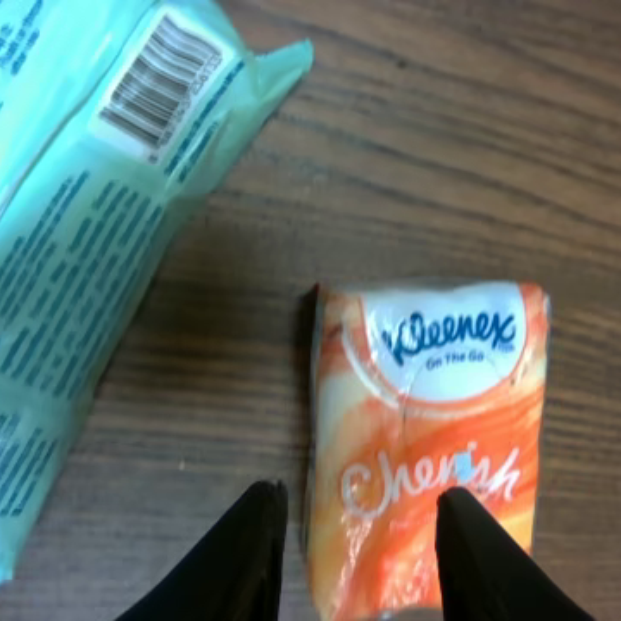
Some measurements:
If the robot picked up the barcode near <176, 59>, would it need to carry it left or right to reach the teal plastic packet near <38, 123>?
A: right B: left
=> B
Which vertical image direction should the gripper follow to keep its distance from the orange packet near <430, 361>?
A: down B: up
=> A
Picture-wise, is the orange packet near <430, 361> up or down from the teal plastic packet near <38, 123>?
A: down B: up
=> A
